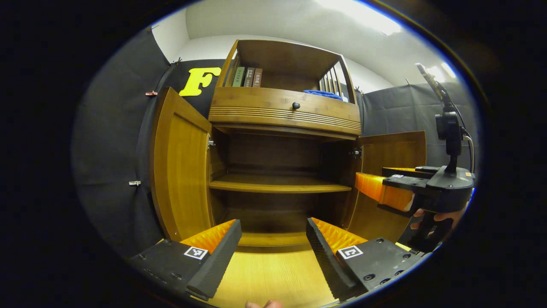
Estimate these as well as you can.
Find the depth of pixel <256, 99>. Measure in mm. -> 420 mm.
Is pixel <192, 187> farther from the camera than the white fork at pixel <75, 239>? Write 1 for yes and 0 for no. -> Not found.
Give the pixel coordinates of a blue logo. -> Can't see any blue logo.
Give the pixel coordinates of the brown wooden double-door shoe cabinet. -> <284, 113>
